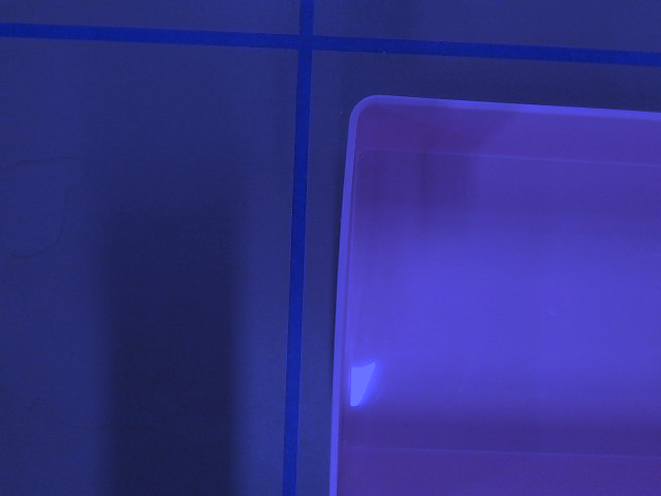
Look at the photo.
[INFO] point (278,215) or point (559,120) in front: point (559,120)
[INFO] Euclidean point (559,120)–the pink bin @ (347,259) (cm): 14
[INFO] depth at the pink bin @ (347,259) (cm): 26
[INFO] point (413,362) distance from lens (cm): 35
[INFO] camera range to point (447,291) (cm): 35
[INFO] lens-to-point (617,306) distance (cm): 36
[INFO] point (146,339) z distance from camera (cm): 35
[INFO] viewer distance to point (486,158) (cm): 35
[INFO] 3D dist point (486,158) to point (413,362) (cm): 16
